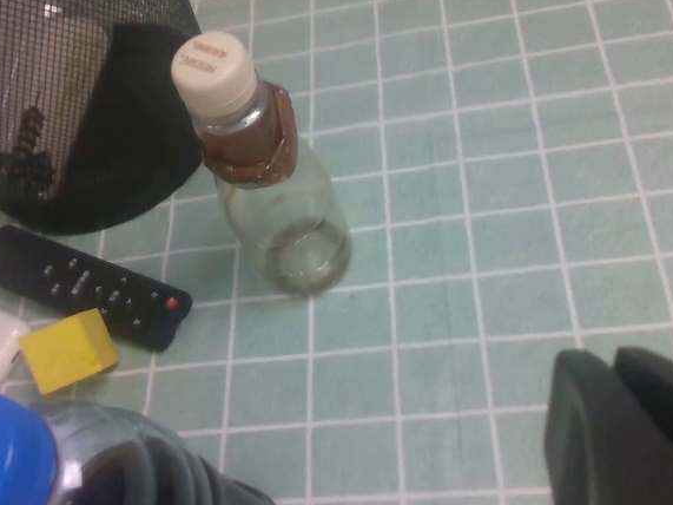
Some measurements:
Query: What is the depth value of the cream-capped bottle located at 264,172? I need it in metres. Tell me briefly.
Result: Estimated at 0.325 meters.
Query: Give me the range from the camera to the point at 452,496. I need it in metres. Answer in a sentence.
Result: The camera is 0.356 meters from the point at 452,496.
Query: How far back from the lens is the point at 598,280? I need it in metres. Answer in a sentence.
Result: Its depth is about 0.394 meters.
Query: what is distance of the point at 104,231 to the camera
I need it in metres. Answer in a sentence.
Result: It's 0.482 meters away.
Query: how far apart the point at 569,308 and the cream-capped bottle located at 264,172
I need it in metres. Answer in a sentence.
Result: That's roughly 0.185 meters.
